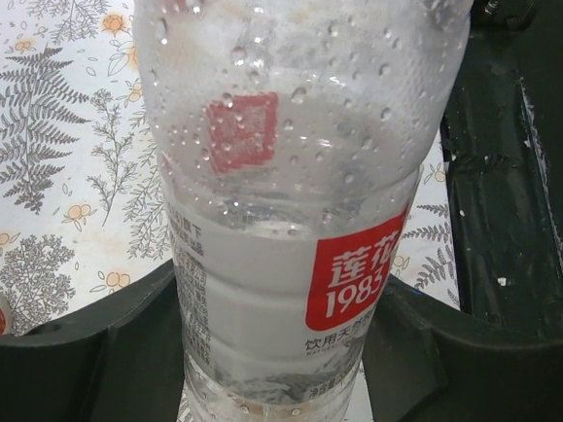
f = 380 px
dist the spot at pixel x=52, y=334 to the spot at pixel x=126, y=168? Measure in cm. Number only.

23.7

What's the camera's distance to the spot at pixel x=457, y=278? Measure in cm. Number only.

25.5

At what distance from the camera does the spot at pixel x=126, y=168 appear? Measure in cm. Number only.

28.7

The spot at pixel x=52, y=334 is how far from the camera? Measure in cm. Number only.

6.9

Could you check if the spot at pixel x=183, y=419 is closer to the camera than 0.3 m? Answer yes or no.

yes

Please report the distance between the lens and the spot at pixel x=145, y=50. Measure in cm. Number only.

6.0

